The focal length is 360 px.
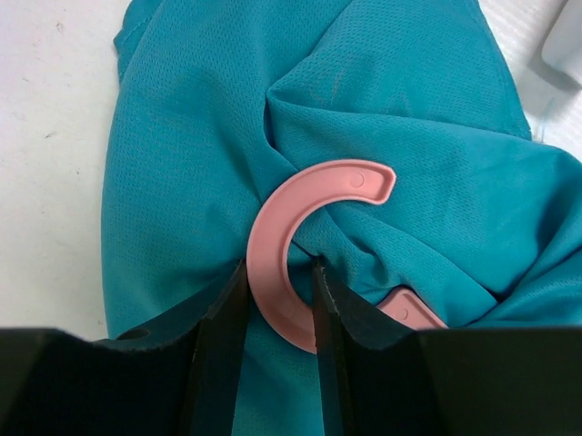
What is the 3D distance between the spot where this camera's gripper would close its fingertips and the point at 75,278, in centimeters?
8.8

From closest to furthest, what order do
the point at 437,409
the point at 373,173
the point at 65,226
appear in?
the point at 437,409, the point at 373,173, the point at 65,226

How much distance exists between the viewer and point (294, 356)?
0.142 metres

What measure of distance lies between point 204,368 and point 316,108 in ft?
0.317

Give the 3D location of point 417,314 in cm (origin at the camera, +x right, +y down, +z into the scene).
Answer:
(4.8, 3.6, 13.8)

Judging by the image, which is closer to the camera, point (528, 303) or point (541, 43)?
point (528, 303)

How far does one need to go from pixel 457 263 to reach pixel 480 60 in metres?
0.082

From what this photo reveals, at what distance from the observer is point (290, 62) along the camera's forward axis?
133 mm

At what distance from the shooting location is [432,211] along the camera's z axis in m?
0.136

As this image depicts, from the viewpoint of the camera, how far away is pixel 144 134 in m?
0.133

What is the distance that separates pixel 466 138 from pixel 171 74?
0.366ft

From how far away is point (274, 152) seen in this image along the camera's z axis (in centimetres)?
13.0

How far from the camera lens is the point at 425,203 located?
13.6 centimetres

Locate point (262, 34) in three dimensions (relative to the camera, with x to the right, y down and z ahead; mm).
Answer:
(-11, -67, 128)

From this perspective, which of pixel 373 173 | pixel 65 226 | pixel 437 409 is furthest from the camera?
pixel 65 226

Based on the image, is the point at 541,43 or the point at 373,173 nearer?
the point at 373,173

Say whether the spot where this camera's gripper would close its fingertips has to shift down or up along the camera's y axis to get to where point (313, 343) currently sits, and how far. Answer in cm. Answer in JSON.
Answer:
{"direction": "down", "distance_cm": 2.8}

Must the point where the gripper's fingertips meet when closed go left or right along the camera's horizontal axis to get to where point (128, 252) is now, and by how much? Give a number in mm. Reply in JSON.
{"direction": "left", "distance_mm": 57}

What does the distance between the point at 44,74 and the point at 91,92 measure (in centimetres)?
2.0

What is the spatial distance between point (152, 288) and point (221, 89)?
0.262 feet

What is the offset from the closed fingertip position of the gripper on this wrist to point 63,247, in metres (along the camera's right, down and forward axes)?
(-0.093, -0.008, 0.002)

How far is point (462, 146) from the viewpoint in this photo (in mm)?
133

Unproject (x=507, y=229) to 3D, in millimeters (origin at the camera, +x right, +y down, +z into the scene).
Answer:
(87, 4, 144)

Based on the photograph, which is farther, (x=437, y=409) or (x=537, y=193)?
(x=537, y=193)

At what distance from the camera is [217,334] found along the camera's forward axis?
0.084 metres

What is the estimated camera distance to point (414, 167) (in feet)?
0.440

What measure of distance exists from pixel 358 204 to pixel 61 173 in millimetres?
124
